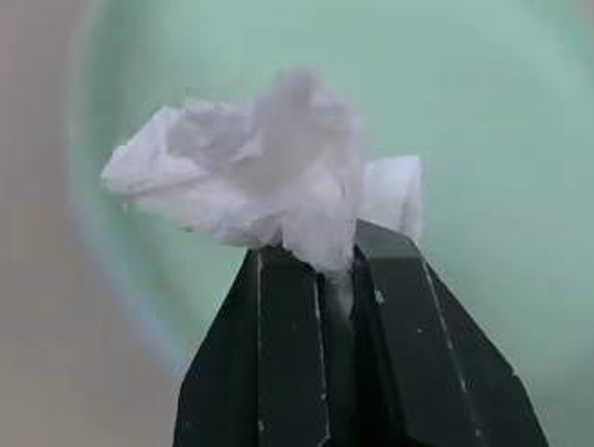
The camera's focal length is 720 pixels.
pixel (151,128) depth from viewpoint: 9 cm
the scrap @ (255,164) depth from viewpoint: 9 cm
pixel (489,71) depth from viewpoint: 26 cm
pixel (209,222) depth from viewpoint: 9 cm
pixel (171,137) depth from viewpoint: 9 cm
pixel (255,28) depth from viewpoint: 23 cm
